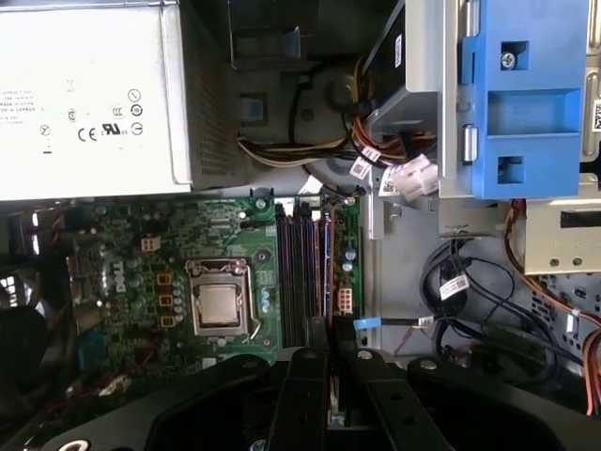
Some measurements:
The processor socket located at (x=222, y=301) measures 5.1 cm across.
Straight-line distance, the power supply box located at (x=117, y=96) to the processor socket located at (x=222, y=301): 19.3 cm.
